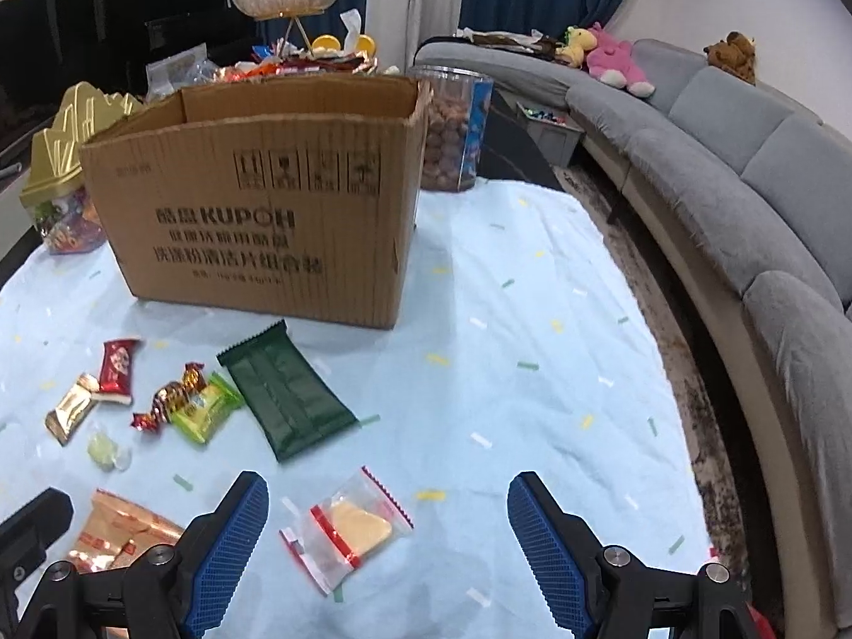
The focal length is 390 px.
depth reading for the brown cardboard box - 19.5 centimeters
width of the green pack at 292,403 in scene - 4.6 centimeters
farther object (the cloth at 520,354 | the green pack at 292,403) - The cloth
